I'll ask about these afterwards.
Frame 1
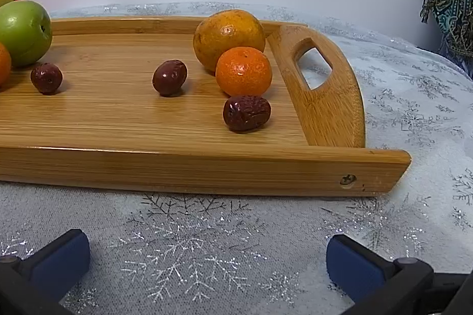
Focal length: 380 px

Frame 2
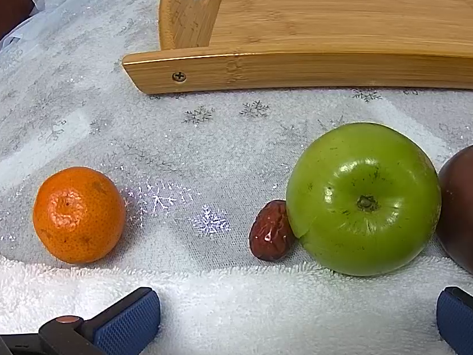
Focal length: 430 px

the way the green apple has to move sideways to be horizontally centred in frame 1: right.
